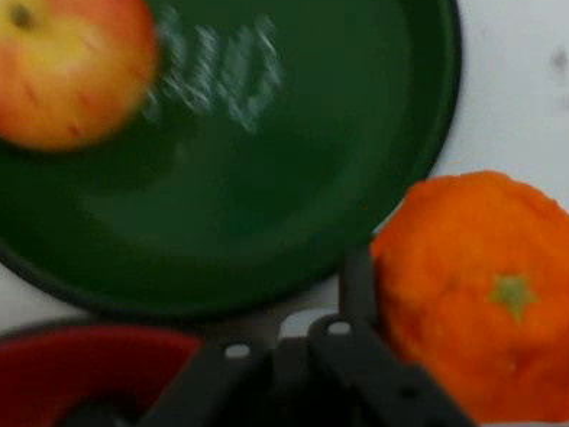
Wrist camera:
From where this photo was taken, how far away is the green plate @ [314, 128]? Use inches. The green plate @ [314, 128] appears at a camera distance of 14.8 in.
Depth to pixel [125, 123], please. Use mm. From the viewpoint of this photo, pixel [125, 123] is 384 mm away.
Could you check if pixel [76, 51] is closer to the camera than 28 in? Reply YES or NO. YES.
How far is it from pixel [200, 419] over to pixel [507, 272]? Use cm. Pixel [200, 419] and pixel [507, 272] sit about 7.3 cm from each other.
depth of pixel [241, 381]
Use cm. Pixel [241, 381] sits 13.3 cm from the camera.
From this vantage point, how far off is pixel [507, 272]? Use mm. Along the camera's viewing axis, pixel [507, 272] is 168 mm out.
